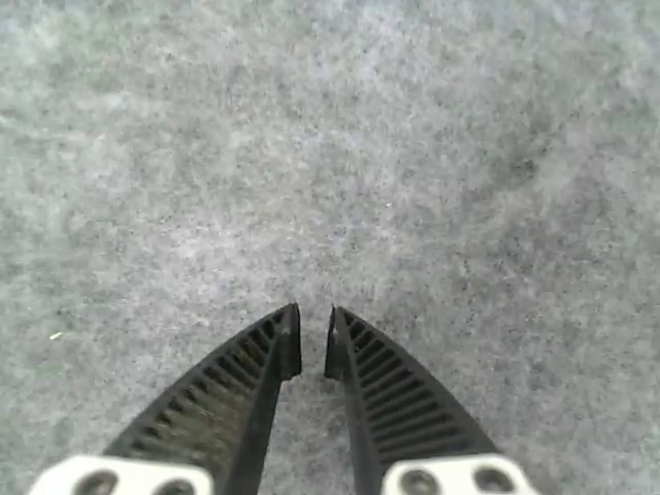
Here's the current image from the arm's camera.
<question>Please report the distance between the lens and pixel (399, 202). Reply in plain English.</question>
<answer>Around 14.2 cm.</answer>
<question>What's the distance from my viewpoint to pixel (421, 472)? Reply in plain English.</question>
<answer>Around 7.5 cm.</answer>
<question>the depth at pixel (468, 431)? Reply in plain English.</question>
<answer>Pixel (468, 431) sits about 8.6 cm away.</answer>
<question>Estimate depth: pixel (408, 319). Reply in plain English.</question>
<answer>13.9 cm.</answer>
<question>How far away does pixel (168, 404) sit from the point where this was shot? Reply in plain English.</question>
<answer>About 8.8 cm from the camera.</answer>
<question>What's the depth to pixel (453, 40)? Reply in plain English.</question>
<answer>14.8 cm, roughly.</answer>
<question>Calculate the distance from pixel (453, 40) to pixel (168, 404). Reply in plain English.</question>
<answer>approx 13.2 cm</answer>
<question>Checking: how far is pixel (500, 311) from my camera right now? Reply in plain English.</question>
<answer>14.3 cm, roughly.</answer>
